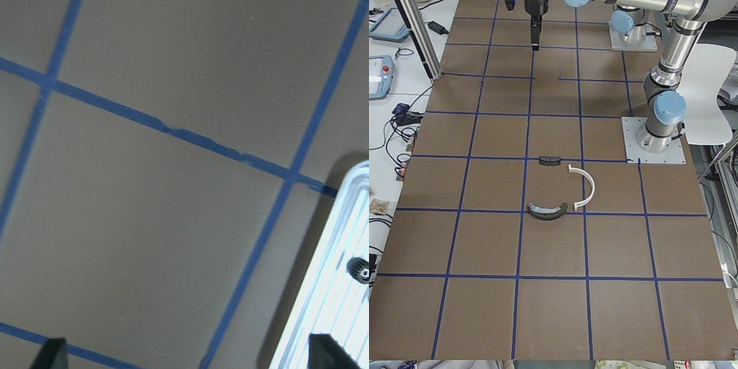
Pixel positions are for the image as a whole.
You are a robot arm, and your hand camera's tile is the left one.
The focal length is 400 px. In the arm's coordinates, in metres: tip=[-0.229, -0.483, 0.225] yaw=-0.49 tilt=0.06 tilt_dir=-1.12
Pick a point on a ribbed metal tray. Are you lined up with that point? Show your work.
Ribbed metal tray: pixel (325, 305)
Where the gripper would land: (159, 232)
Error right in the picture ≈ 0.165 m
Error up in the picture ≈ -0.081 m
Picture right, in the arm's axes = (cos(yaw), sin(yaw)) = (cos(-0.49), sin(-0.49)) = (0.882, -0.471)
Picture up, in the arm's axes = (-sin(yaw), cos(yaw)) = (0.471, 0.882)
Move = error right · picture right + error up · picture up = 0.165 · (0.882, -0.471) + (-0.081) · (0.471, 0.882) = (0.107, -0.149) m
Goal = tip + move = (-0.229, -0.483) + (0.107, -0.149) = (-0.122, -0.632) m
Distance to move = √(0.107² + (-0.149)²) = 0.183 m
Lined up (within 0.02 m)? 0.183 ≥ 0.02, so no
